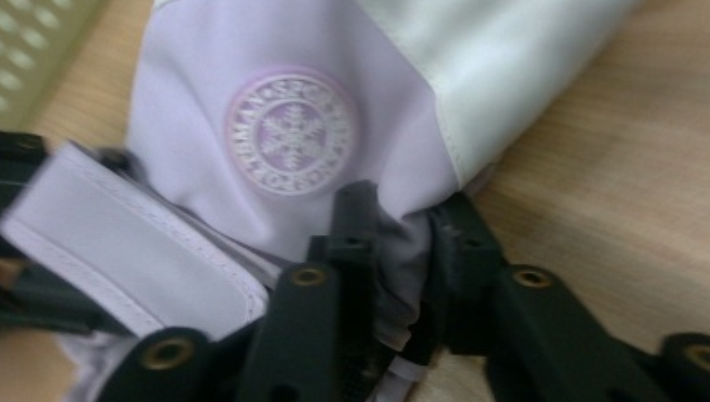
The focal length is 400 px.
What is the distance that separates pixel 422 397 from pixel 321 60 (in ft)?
0.269

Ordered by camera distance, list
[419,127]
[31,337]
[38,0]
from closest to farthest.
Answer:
1. [419,127]
2. [31,337]
3. [38,0]

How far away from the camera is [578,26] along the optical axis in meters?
0.079

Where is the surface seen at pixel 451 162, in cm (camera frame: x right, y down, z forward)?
(2.2, -0.9, 8.8)

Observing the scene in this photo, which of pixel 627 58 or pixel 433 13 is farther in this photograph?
pixel 627 58

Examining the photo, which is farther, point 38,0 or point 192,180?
point 38,0

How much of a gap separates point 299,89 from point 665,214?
0.099m

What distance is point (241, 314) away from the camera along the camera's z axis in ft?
0.305

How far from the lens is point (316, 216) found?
0.326ft

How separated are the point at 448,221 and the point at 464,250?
11 millimetres

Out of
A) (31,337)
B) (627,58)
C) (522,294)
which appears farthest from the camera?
(31,337)

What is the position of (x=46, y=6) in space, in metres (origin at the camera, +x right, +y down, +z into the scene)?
(-0.189, -0.119, 0.240)

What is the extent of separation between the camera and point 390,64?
0.087 meters

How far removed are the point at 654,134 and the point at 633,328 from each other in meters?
0.053

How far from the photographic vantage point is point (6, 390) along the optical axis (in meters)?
0.191

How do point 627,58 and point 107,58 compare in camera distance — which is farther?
point 107,58

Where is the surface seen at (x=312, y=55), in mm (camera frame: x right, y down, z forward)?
(-9, -32, 86)

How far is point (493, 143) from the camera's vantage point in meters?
0.088

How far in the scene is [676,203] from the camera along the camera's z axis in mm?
102

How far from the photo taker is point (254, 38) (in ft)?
0.283

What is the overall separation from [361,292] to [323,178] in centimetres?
3.2

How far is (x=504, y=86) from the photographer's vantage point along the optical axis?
82 mm

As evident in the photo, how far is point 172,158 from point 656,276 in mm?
127
